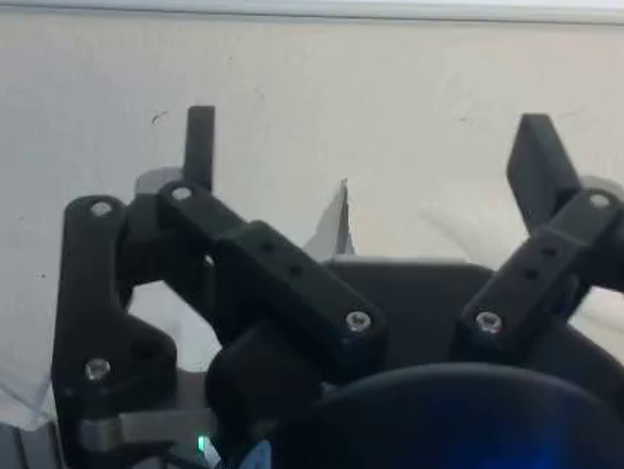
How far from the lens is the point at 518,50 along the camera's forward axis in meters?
0.61

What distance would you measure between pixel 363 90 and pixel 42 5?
224mm

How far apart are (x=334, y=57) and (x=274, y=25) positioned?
0.05m

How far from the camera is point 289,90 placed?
625mm

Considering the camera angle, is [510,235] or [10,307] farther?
[10,307]

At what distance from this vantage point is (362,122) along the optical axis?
2.127 feet

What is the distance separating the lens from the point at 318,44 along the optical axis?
597 mm

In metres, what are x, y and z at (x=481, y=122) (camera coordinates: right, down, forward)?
(0.122, -0.081, 0.651)

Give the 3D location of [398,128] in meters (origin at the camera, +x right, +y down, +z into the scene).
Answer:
(0.063, -0.078, 0.653)

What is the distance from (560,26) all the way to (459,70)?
0.227 ft

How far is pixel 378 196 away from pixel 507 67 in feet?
0.48

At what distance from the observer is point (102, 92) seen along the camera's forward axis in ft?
2.04

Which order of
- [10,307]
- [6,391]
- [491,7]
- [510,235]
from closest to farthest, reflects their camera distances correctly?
1. [491,7]
2. [510,235]
3. [10,307]
4. [6,391]

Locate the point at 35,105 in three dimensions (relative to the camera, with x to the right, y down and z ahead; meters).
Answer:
(-0.199, -0.093, 0.630)

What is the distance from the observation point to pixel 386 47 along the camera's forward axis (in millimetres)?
601

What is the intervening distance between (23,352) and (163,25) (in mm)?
409

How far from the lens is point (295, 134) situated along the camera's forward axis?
2.149 ft

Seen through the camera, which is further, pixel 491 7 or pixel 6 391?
pixel 6 391

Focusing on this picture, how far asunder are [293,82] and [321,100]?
2.6 cm

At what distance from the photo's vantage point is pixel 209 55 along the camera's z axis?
1.975 ft

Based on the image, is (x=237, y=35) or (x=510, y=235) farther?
(x=510, y=235)

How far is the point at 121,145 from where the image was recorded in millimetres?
660

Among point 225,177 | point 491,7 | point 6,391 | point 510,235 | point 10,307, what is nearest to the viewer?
point 491,7
